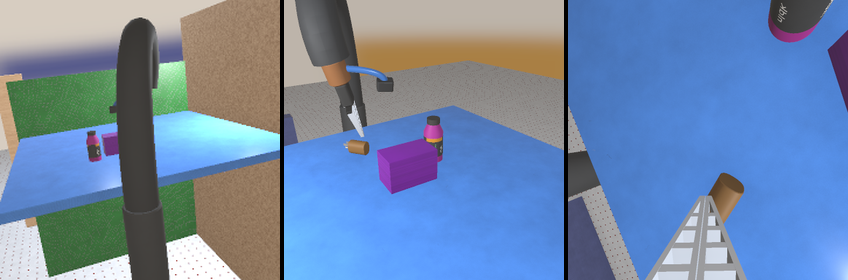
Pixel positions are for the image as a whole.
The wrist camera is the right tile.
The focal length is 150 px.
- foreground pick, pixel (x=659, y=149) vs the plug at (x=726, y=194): plug at (x=726, y=194)
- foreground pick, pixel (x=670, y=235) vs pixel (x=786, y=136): pixel (x=786, y=136)
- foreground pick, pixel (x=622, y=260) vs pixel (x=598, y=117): pixel (x=598, y=117)
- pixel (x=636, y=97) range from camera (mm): 194
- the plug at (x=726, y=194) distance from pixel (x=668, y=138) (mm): 95
